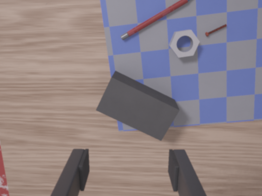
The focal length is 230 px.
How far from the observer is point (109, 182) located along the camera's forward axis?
1.496ft

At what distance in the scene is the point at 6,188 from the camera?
1.457 m

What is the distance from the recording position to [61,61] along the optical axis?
1.269 feet

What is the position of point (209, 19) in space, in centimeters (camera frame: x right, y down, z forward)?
(12.1, -12.2, 35.4)

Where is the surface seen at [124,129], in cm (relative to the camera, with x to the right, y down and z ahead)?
(-1.3, 5.7, 41.8)

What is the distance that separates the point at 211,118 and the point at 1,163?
1417 millimetres

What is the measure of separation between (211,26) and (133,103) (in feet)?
0.559

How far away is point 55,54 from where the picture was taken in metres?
0.384

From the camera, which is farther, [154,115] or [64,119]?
[64,119]

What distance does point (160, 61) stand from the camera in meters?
0.377

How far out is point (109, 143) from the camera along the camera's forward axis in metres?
0.430

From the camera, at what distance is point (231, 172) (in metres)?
0.437

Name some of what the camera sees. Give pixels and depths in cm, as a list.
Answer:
- bolt [214, 30]: 35.5 cm
- pen [156, 17]: 34.9 cm
- nut [192, 45]: 35.1 cm
- block [138, 105]: 34.8 cm

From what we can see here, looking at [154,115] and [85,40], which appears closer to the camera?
[154,115]

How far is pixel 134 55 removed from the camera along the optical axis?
37.6 cm

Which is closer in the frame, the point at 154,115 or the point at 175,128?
the point at 154,115

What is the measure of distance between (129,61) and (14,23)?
0.199 metres

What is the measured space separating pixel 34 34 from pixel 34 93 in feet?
0.341
